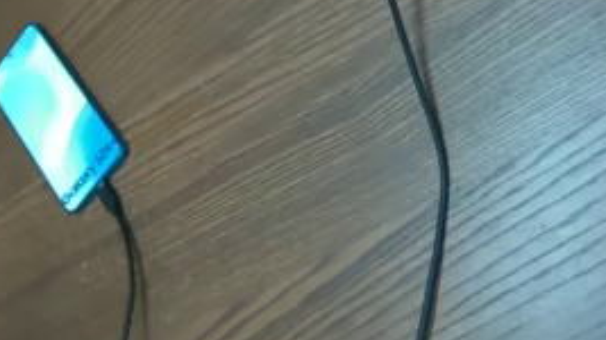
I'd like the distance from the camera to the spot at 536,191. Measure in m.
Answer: 0.426 m
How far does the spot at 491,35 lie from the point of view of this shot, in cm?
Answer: 44.3 cm
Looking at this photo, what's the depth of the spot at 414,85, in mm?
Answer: 463 mm
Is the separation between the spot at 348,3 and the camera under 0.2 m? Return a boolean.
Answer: False
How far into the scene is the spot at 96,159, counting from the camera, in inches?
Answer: 22.3 in
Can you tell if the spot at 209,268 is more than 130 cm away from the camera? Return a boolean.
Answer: False
